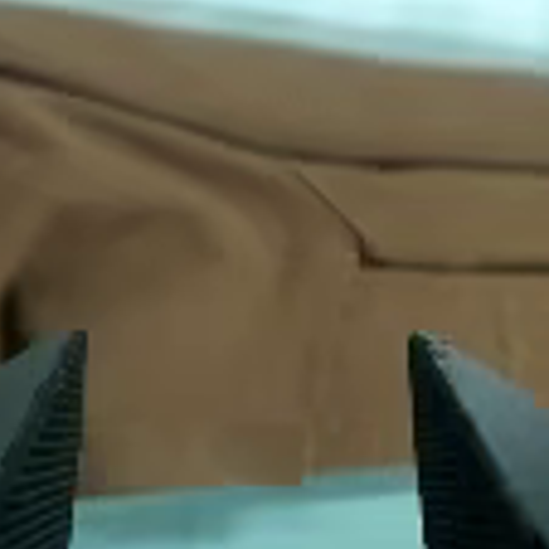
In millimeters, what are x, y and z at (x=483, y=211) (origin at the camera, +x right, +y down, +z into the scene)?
(85, -26, 477)

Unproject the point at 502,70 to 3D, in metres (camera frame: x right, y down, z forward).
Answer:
(0.095, -0.085, 0.480)

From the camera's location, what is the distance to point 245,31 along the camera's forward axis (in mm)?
429

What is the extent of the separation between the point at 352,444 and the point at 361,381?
24mm

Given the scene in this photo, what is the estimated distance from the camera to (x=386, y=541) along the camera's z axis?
466 millimetres

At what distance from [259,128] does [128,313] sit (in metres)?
0.086

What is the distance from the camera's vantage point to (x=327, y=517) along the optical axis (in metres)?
0.453

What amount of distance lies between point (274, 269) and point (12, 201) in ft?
0.330

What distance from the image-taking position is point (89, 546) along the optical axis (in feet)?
1.347

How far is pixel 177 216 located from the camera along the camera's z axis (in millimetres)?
411

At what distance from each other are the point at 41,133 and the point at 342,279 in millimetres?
130

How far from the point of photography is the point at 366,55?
45.0 centimetres

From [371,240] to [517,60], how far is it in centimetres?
10.5

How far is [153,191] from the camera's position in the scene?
1.342 feet

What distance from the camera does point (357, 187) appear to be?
451 millimetres

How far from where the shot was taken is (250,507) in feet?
1.437

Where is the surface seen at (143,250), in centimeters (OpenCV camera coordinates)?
(-4.5, -0.8, 40.4)

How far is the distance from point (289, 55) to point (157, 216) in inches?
3.19
